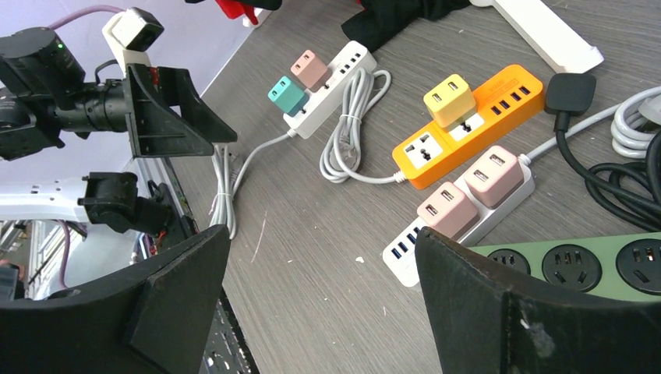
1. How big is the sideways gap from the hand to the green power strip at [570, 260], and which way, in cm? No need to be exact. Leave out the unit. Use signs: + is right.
18
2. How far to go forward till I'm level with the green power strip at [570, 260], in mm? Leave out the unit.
37
